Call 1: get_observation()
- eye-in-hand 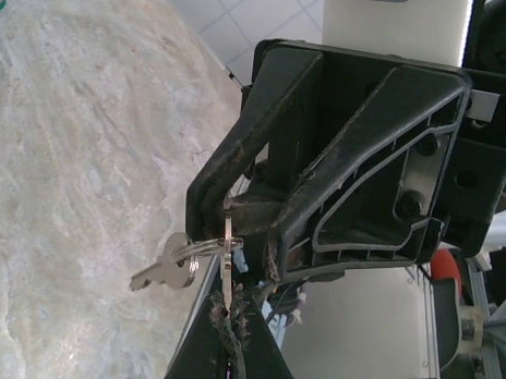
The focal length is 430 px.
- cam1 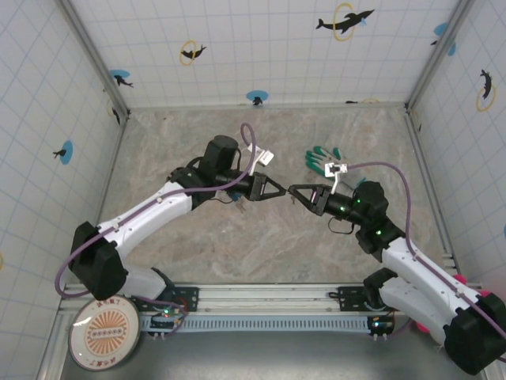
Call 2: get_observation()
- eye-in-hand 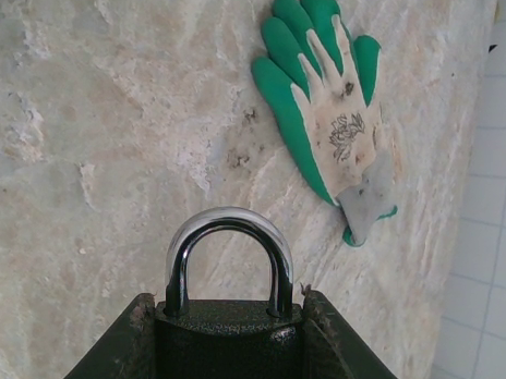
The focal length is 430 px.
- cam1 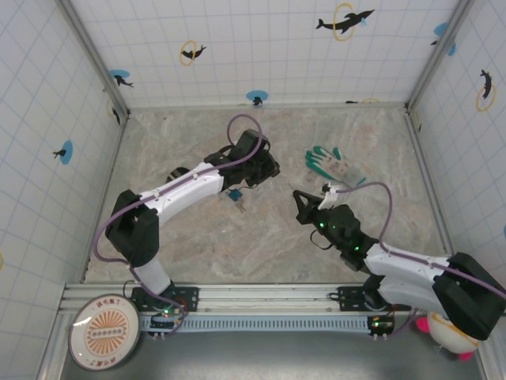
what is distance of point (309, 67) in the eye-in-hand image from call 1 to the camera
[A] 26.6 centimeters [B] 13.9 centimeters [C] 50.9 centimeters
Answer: B
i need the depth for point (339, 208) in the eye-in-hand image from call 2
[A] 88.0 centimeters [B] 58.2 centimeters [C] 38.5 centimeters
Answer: C
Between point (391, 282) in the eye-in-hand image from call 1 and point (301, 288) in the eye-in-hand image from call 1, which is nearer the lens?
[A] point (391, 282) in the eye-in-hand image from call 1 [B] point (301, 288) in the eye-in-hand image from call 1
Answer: B
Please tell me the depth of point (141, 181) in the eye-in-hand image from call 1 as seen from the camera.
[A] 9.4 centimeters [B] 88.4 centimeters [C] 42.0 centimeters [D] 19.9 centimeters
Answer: C
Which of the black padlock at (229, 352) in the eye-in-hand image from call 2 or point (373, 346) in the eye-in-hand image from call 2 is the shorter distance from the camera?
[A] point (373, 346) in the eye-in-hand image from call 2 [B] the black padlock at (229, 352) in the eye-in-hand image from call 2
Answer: B
